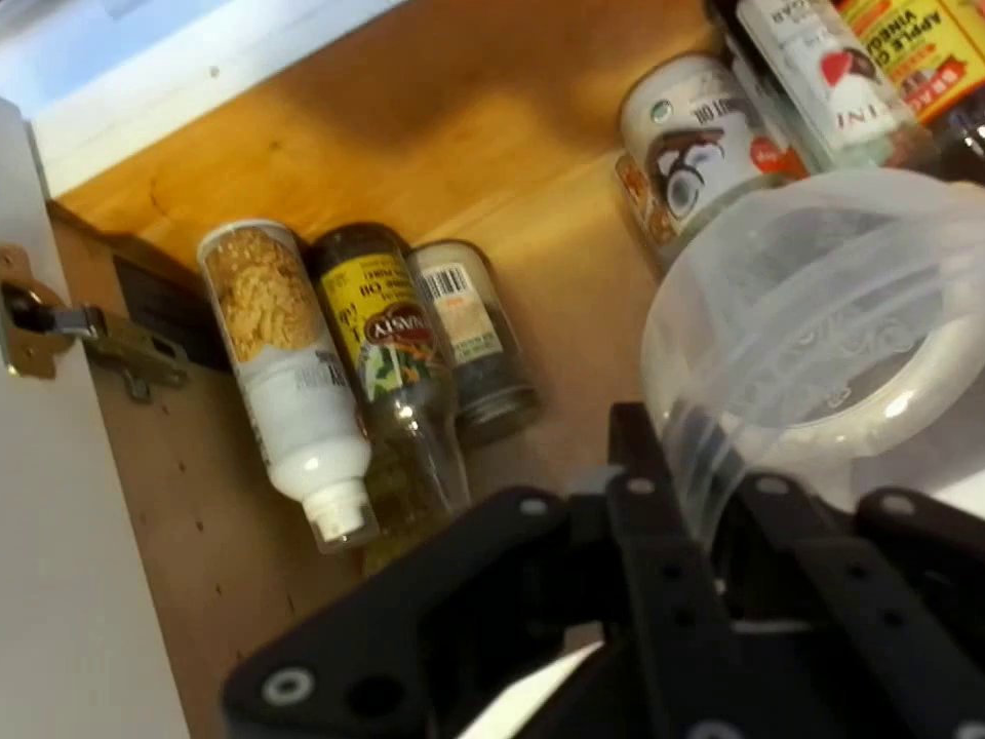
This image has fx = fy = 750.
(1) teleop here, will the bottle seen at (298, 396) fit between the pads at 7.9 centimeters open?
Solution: yes
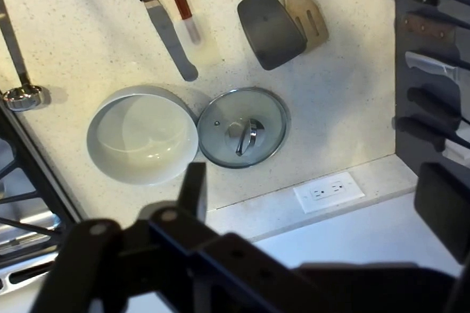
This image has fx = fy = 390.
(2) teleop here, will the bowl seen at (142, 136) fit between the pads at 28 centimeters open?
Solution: yes
